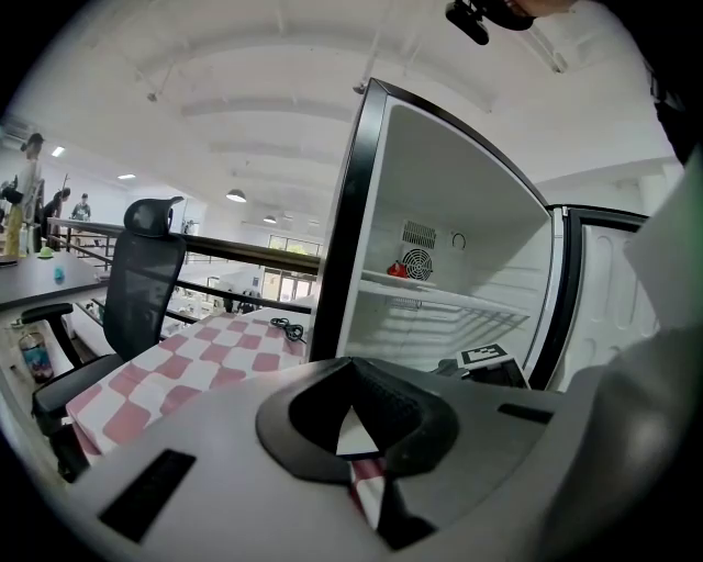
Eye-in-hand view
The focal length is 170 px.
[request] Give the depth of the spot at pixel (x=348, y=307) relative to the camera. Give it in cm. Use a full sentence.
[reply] The spot at pixel (x=348, y=307) lies at roughly 12.4 cm from the camera.
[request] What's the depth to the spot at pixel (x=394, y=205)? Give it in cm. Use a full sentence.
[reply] From the viewpoint of this photo, the spot at pixel (x=394, y=205) is 32.5 cm away.
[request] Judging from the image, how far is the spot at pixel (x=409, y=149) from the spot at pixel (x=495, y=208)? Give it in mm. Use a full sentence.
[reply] Measured in 3D, the distance from the spot at pixel (x=409, y=149) to the spot at pixel (x=495, y=208) is 202 mm.
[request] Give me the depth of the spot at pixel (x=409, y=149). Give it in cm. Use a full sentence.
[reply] Measured from the camera, the spot at pixel (x=409, y=149) is 16.9 cm away.
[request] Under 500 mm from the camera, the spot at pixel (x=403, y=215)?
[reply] yep
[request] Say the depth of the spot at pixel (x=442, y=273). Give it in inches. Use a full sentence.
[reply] The distance between the lens and the spot at pixel (x=442, y=273) is 14.4 in.
